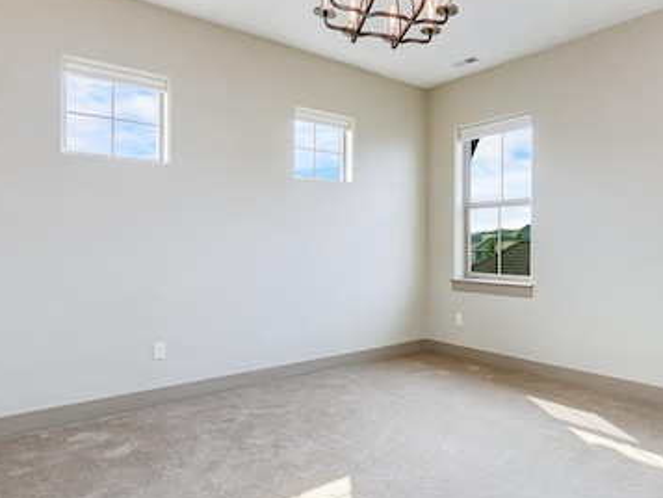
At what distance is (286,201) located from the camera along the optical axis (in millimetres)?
4475

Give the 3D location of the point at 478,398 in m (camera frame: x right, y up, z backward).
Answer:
(1.11, -1.12, -3.62)

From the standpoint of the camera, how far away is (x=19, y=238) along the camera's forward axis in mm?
3499

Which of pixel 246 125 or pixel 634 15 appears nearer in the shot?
pixel 634 15

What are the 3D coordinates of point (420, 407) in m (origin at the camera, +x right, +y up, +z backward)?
(0.65, -1.12, -3.51)

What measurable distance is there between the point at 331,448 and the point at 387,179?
9.46ft

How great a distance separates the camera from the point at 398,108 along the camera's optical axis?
16.8ft

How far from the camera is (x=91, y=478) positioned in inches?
110

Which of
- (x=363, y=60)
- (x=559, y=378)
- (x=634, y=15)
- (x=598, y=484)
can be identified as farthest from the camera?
(x=363, y=60)

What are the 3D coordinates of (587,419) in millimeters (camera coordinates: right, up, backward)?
(1693, -1126, -3055)

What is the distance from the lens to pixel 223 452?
3.00 m

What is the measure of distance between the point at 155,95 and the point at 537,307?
347 cm

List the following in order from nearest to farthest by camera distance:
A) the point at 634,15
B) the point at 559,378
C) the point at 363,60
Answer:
1. the point at 634,15
2. the point at 559,378
3. the point at 363,60

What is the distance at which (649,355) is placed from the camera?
3.28 meters

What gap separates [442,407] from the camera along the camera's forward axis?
3483 mm

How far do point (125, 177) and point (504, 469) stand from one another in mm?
3075

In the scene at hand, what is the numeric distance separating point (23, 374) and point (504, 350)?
11.7ft

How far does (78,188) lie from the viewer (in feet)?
12.0

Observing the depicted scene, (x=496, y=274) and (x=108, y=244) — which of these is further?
(x=496, y=274)

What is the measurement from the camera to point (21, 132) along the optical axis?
3.48 m

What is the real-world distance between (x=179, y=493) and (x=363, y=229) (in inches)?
114

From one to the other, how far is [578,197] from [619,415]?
170 centimetres

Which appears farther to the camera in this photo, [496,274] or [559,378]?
[496,274]
